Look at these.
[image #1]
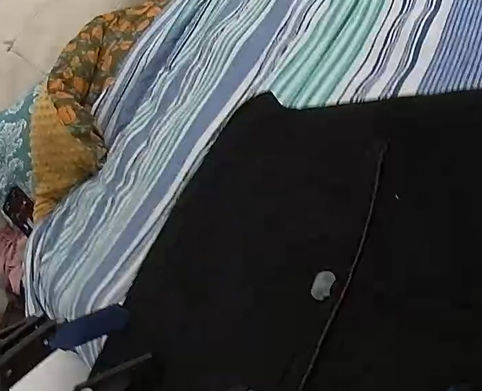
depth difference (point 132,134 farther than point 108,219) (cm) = 14.4
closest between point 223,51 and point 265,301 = point 265,301
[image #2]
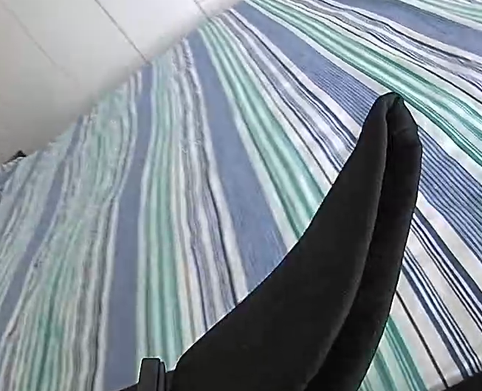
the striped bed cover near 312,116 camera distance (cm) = 63.1
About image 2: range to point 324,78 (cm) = 71.7
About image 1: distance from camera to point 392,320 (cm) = 14.3
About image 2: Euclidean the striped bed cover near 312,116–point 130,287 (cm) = 34.2
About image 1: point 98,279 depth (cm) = 41.3
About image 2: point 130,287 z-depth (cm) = 57.6
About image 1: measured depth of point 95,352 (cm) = 31.2
